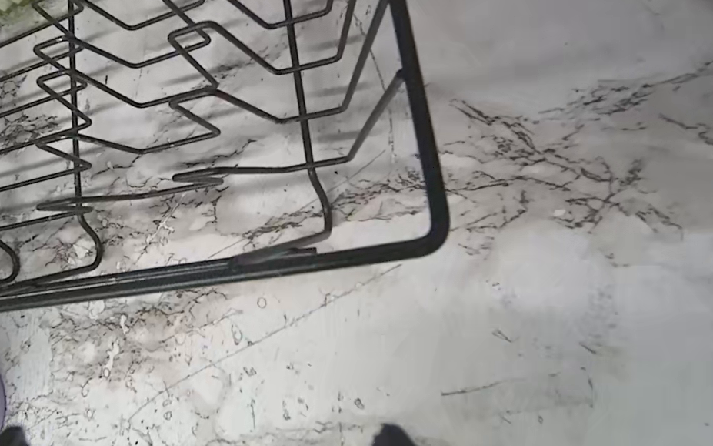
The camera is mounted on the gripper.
The segment joining the surface at <275, 183> and the surface at <122, 303> has a length of 121 millimeters.
The segment joining the surface at <568, 407> and the surface at <533, 216> has a length of 75 millimeters.
The segment joining the surface at <434, 62> and the surface at <355, 435> has a length of 179 millimeters.
The range from the camera to the surface at <533, 216> is 269 millimeters.
Measured from the camera, the surface at <111, 132> is 314 millimeters away.
Out of the surface at <568, 407> and the surface at <122, 303>, closest to the camera is the surface at <568, 407>.
